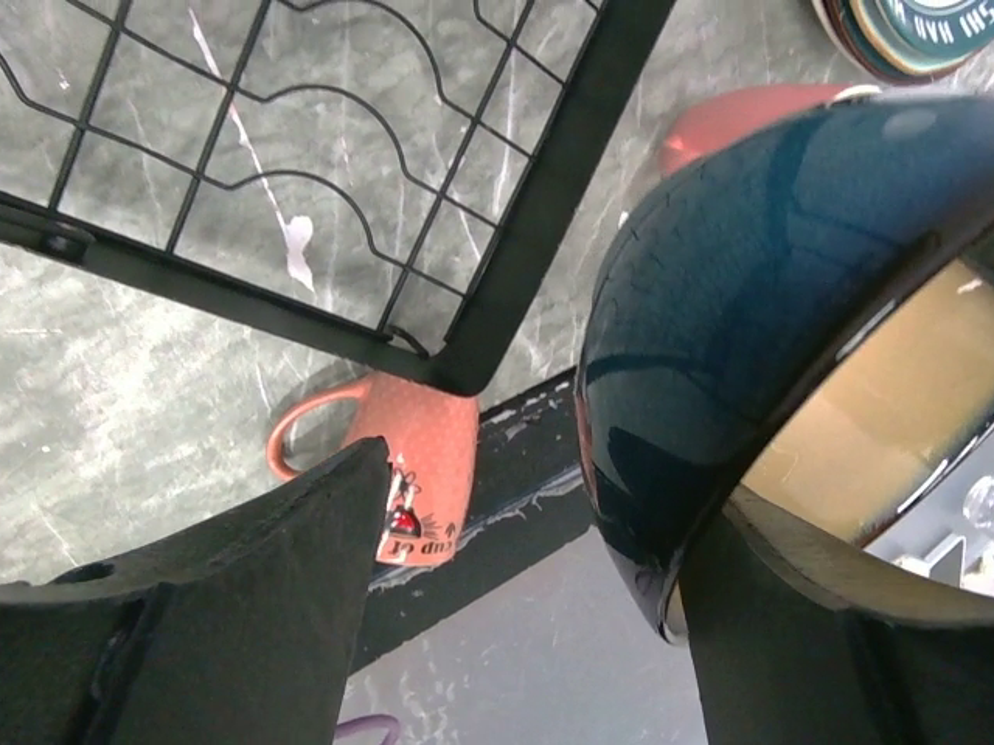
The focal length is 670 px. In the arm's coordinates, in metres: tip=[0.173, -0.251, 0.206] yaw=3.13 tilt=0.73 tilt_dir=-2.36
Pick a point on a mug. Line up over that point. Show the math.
Mug: at (424, 419)
Spot straight below the gripper: (525, 455)
Gap right in the picture: about 0.031 m, ignoring height (the point only appears left of the landing spot because of the viewpoint)
Gap up in the picture: about -0.059 m, ignoring height (the point only appears above the landing spot because of the viewpoint)
Picture right, in the arm's axes = (cos(yaw), sin(yaw)) = (cos(3.13), sin(3.13)) = (-1.000, 0.012)
Picture up, in the arm's axes = (-sin(yaw), cos(yaw)) = (-0.012, -1.000)
Move = gap right * picture right + gap up * picture up = 0.031 * (-1.000, 0.012) + (-0.059) * (-0.012, -1.000) = (-0.030, 0.059) m
Goal = tip + move = (0.173, -0.251) + (-0.030, 0.059) = (0.143, -0.192) m
Distance to move = sqrt((-0.030)^2 + 0.059^2) = 0.066 m
Lined up before the move (within 0.02 m)? 0.066 >= 0.02, so no
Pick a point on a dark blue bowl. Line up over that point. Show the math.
Dark blue bowl: at (794, 233)
Spot straight below the gripper: (525, 455)
Gap right in the picture: about 0.015 m
Gap up in the picture: about 0.056 m
Picture right, in the arm's axes = (cos(yaw), sin(yaw)) = (cos(3.13), sin(3.13)) = (-1.000, 0.012)
Picture up, in the arm's axes = (-sin(yaw), cos(yaw)) = (-0.012, -1.000)
Move = gap right * picture right + gap up * picture up = 0.015 * (-1.000, 0.012) + 0.056 * (-0.012, -1.000) = (-0.016, -0.056) m
Goal = tip + move = (0.173, -0.251) + (-0.016, -0.056) = (0.157, -0.307) m
Distance to move = sqrt((-0.016)^2 + (-0.056)^2) = 0.058 m
Lined up before the move (within 0.02 m)? 0.058 >= 0.02, so no
